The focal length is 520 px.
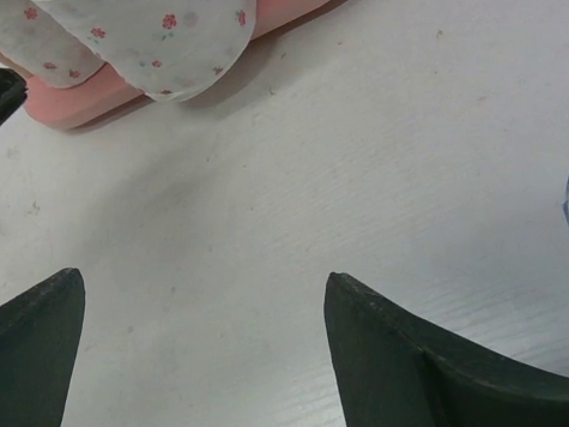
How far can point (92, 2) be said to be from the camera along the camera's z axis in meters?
0.279

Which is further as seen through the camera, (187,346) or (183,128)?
(183,128)

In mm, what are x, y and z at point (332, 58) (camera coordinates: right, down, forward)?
(30, -101, 348)

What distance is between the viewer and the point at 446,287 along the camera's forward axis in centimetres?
26.4

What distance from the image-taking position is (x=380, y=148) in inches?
12.15

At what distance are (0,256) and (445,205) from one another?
0.396 metres

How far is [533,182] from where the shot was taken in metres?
0.262

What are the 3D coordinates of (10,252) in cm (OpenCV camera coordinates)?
(-25.5, 3.6, 45.3)

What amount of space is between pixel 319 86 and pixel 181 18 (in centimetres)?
9.8

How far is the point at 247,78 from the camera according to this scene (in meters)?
0.380

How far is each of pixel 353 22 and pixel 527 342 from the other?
0.220 metres

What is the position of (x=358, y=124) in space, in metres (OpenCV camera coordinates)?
(0.043, -0.053, 0.321)

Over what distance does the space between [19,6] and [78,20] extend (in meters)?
0.130

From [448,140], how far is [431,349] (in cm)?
21.6

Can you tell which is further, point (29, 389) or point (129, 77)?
point (129, 77)

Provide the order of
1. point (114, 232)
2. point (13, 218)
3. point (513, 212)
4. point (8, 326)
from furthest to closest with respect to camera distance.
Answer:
point (13, 218) → point (114, 232) → point (513, 212) → point (8, 326)

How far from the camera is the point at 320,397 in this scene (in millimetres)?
273

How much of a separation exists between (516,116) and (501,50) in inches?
1.63

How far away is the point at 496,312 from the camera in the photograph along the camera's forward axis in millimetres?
250

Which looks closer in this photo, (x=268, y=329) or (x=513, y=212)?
(x=513, y=212)

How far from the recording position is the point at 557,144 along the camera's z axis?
0.264 m

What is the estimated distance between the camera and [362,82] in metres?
0.330

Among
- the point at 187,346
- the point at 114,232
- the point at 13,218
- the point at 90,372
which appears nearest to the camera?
the point at 187,346
